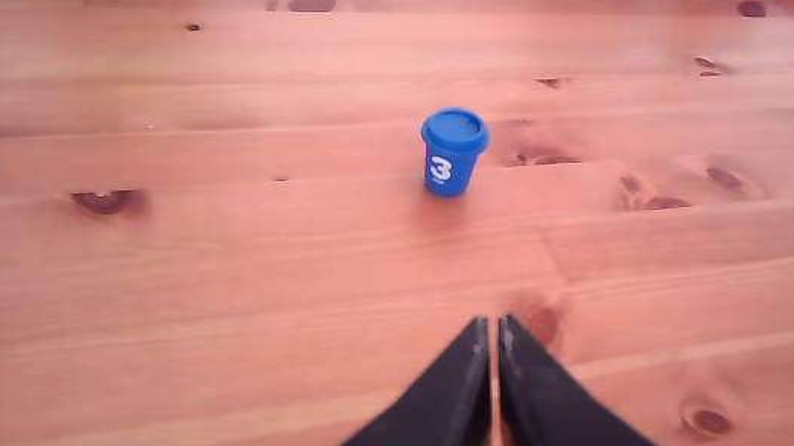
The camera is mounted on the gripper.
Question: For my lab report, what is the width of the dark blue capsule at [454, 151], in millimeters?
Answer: About 27mm.

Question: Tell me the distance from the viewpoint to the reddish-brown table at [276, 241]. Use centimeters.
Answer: About 31.6cm.

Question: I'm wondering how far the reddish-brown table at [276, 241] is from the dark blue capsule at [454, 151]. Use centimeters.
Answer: About 9.2cm.

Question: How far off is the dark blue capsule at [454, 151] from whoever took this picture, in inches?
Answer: About 12.8in.

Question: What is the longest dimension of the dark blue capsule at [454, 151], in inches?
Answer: About 1.8in.

